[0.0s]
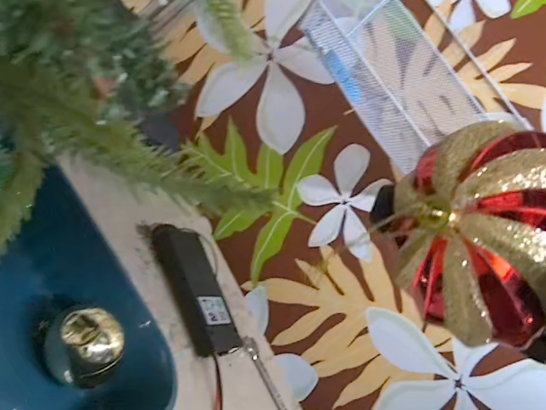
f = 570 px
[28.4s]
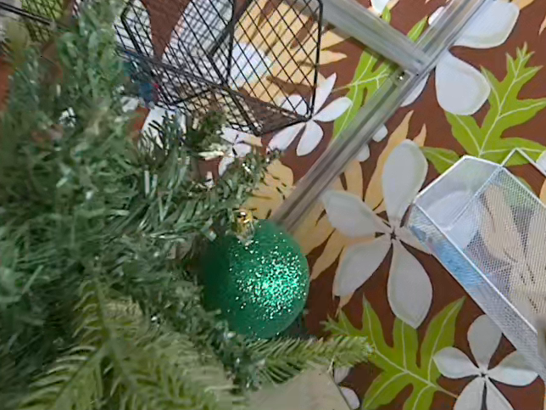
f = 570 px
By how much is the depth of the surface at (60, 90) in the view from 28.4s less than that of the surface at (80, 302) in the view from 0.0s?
25.3 cm.

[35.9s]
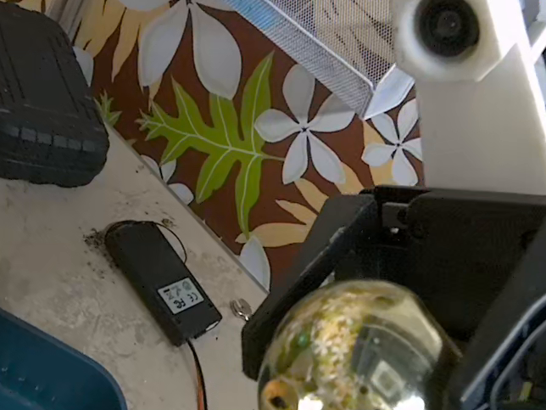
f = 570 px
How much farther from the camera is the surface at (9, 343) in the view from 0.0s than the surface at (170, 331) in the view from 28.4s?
17.5 cm.

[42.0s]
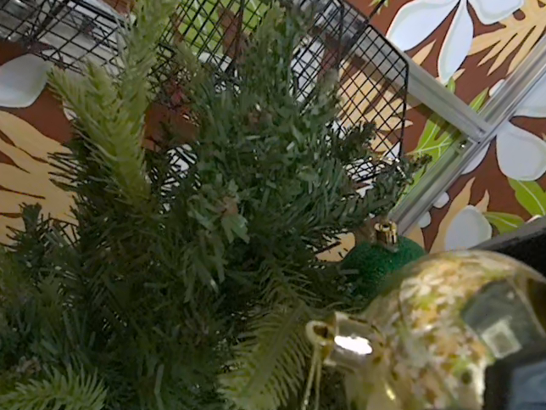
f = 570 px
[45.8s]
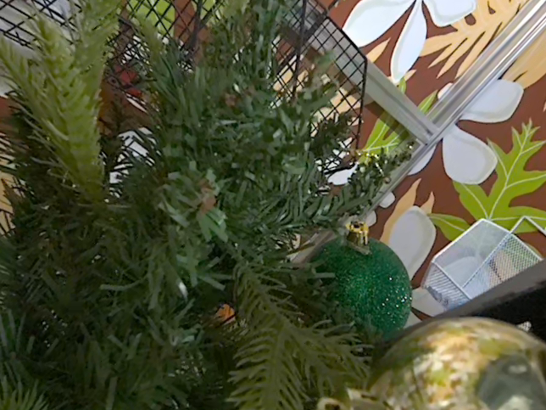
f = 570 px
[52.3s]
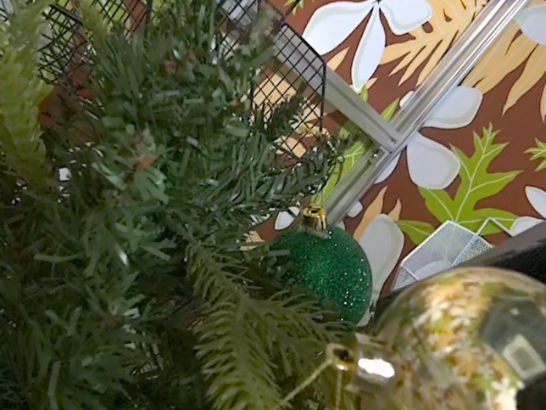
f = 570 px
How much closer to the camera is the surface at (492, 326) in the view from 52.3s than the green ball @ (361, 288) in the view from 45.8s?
13.8 cm.

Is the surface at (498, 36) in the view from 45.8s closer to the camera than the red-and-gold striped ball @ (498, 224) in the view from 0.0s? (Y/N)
N.

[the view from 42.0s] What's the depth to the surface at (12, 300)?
23.2 cm.

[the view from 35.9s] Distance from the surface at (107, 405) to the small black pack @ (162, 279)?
19.0 cm.

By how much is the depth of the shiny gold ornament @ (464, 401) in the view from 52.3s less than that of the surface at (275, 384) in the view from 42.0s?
3.3 cm.

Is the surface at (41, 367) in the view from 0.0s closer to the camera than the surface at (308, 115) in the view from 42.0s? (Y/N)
N.

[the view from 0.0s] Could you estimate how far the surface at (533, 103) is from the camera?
71.7 cm.

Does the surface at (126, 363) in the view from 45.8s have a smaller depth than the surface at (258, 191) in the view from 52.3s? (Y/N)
Y.

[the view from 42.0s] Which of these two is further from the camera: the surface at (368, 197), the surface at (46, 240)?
The surface at (46, 240).

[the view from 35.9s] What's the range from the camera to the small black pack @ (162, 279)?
62.9 cm.

